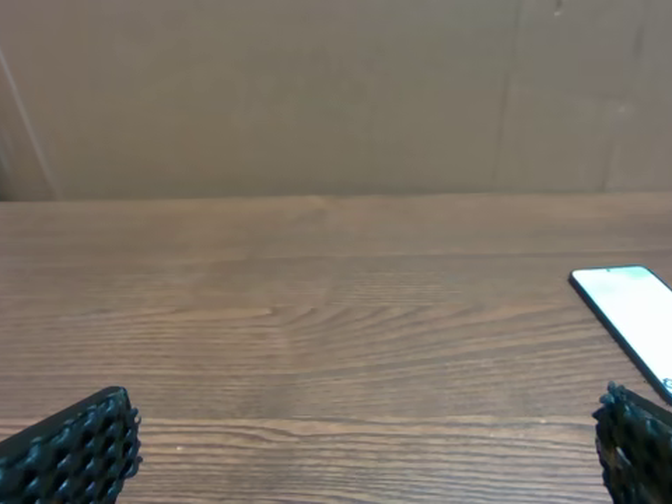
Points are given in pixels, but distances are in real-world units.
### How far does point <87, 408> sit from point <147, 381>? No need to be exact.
about 28 cm

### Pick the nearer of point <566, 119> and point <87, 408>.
point <87, 408>

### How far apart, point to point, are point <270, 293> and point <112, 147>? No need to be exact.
about 37 cm

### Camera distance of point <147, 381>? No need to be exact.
about 34 cm

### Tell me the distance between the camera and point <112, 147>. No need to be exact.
about 63 cm

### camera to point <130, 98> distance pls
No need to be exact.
about 59 cm

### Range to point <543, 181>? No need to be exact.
about 59 cm

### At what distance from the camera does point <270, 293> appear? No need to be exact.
about 43 cm

